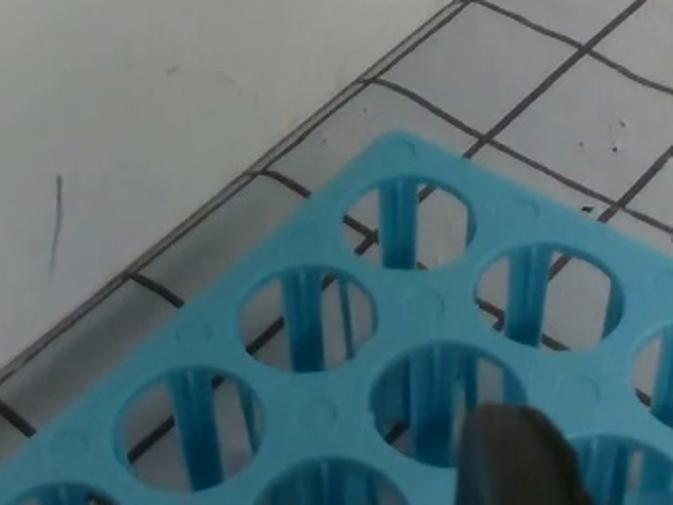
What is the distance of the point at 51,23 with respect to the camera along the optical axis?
0.28 metres

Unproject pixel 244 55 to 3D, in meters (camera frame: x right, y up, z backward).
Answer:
(-0.025, 0.055, -0.350)

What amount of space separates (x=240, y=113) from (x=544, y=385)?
0.15 m

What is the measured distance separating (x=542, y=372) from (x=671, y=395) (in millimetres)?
32

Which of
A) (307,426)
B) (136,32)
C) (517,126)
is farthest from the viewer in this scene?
(517,126)

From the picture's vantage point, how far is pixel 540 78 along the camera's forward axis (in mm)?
406

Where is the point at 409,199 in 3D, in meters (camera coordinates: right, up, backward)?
(0.016, 0.012, -0.290)

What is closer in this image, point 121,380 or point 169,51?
point 121,380

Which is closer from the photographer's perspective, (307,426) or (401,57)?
(307,426)

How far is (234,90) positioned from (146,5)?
5.2 centimetres

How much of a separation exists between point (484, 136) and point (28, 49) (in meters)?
0.15

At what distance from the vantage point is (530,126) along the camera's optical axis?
0.39m

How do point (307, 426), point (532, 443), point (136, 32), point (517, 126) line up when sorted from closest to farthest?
point (532, 443)
point (307, 426)
point (136, 32)
point (517, 126)

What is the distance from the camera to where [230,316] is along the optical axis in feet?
0.86

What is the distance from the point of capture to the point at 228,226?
0.34 metres

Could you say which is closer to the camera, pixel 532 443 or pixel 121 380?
pixel 532 443

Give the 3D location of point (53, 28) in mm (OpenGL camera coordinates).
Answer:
(-65, 52, -286)

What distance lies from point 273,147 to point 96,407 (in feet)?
0.46

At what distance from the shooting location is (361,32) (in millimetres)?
394

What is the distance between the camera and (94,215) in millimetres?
328

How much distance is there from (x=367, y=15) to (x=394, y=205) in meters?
0.12

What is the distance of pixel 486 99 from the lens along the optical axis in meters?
0.40

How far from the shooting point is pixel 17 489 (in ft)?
0.76
